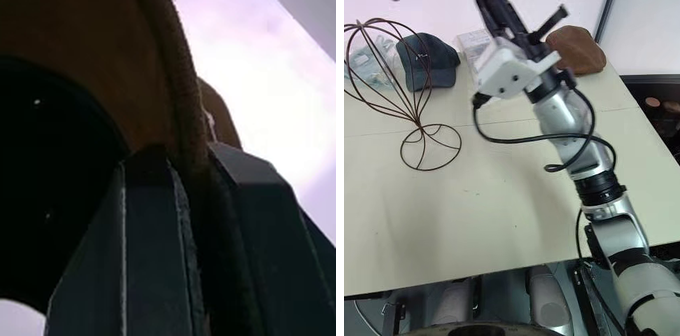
(1) the depth at the spot at pixel (37, 15)? No need to be exact.
Solution: 5 inches
(2) Measured from the camera, is the spot at pixel (258, 240) farther than the spot at pixel (157, 135)? Return a boolean.
Solution: false
(3) I need to know which is nearer the camera, the spot at pixel (117, 131) or the spot at pixel (170, 125).
Solution: the spot at pixel (170, 125)
(4) How far is the spot at pixel (37, 15) located from the spot at pixel (117, 131)? No need to be exact.
Solution: 1 inch
(5) The spot at pixel (136, 237) is how far from the camera? No need to be exact.
Solution: 3 inches
(6) Check: the spot at pixel (84, 84) nearer than 10 inches to camera? Return a boolean.
Solution: true
(7) The spot at pixel (258, 240) and the spot at pixel (157, 135): distance? No need to be exact.
Solution: 1 inch
